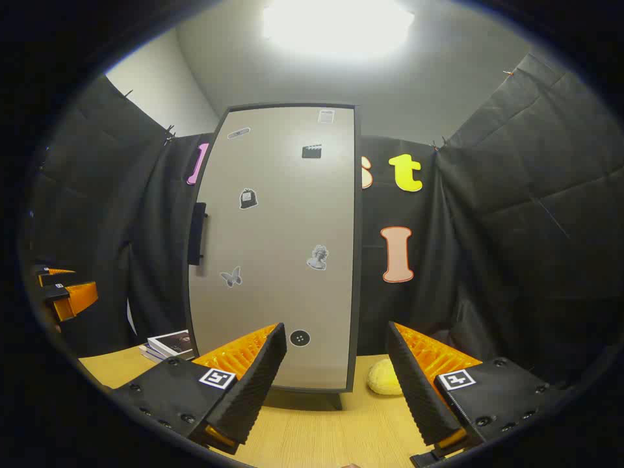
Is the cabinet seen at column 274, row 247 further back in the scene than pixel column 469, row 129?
No.

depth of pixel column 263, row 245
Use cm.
41.6 centimetres.

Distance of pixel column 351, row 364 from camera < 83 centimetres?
Yes.

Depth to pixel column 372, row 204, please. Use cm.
113.1 centimetres.

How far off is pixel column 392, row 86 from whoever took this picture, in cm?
139.5 centimetres.

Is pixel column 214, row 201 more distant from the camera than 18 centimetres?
Yes.

